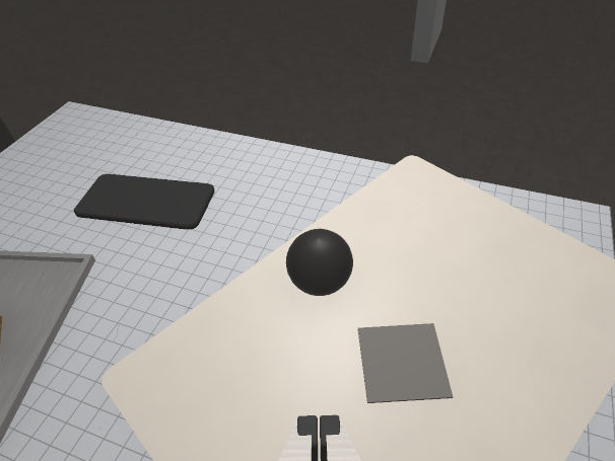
<question>Roughly how far is the phone at (146,201) from the spot at (138,85) in the actual scene? Report lengths in cm. Round it. Don't use digits.</question>
<answer>Two hundred thirty-six centimetres</answer>
<question>Where along the depth axis is the tile at (403,364), counting from the camera? Report lengths in cm. Round it. Don't use digits.</question>
<answer>Forty-two centimetres</answer>
<question>How far off is the phone at (146,201) from whoever took this picture? Report lengths in cm. Round it. Don't use digits.</question>
<answer>Fifty-eight centimetres</answer>
<question>Next: the ball at (319,261) or the spot at (406,122), which is closer to the camera?</question>
<answer>The ball at (319,261)</answer>
<question>Please tell me the depth of the spot at (271,86) as seen from the camera. Report lengths in cm. Round it. Don't use digits.</question>
<answer>Two hundred fifty-nine centimetres</answer>
<question>What distance is the spot at (434,137) from the camera at? Report lengths in cm. Round it. Don't use digits.</question>
<answer>Two hundred twenty centimetres</answer>
<question>From where this photo was taken, how far away is the spot at (17,309)? Report lengths in cm. Round it. Don't use digits.</question>
<answer>Forty-eight centimetres</answer>
